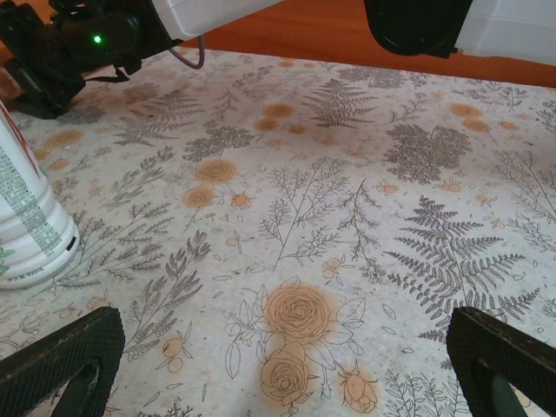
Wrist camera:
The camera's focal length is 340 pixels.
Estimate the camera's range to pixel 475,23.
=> 22.9 cm
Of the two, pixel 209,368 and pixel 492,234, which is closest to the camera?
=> pixel 209,368
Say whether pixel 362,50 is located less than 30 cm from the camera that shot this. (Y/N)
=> N
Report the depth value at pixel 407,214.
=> 28.2 cm
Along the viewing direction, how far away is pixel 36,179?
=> 20.6 cm
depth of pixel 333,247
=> 25.4 cm
